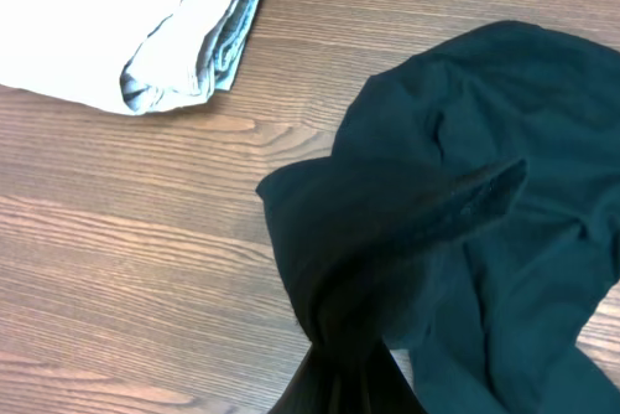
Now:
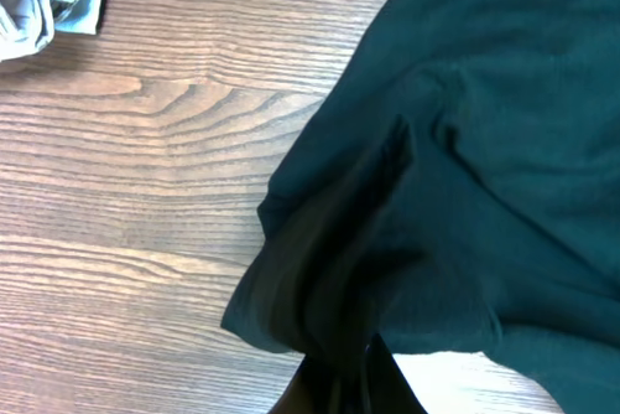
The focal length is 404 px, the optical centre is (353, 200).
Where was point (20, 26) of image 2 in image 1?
[199, 87]
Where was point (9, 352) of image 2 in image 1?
[140, 308]
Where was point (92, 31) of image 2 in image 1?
[227, 88]
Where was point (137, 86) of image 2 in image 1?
[252, 125]
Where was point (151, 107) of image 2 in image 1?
[260, 140]
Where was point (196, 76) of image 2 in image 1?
[293, 121]
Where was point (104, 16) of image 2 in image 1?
[236, 79]
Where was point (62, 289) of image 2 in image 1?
[183, 265]
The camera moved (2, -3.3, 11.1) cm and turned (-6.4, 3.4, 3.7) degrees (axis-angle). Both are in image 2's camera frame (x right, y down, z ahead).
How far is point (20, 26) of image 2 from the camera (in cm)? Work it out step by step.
In image 1: (199, 87)
Lens distortion: small
Corrected for the turn = (199, 87) rotated by (6.4, -3.4, -3.7) degrees = (155, 45)
Parallax in x = 155 − 20 = 135 px
Pixels from centre = 155 − 353 = -198 px
Depth = (focal length × move right − pixels from centre × move ahead) / parallax = (404 × 2 − (-198) × 11.1) / 135 = (808 − (-2197.8)) / 135 = 3005.8 / 135 = 22.3 cm
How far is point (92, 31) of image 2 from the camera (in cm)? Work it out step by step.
In image 1: (227, 88)
Lens distortion: small
Corrected for the turn = (227, 88) rotated by (6.4, -3.4, -3.7) degrees = (186, 44)
Parallax in x = 186 − 92 = 94 px
Pixels from centre = 186 − 353 = -167 px
Depth = (focal length × move right − pixels from centre × move ahead) / parallax = (404 × 2 − (-167) × 11.1) / 94 = (808 − (-1853.7)) / 94 = 2661.7 / 94 = 28.3 cm
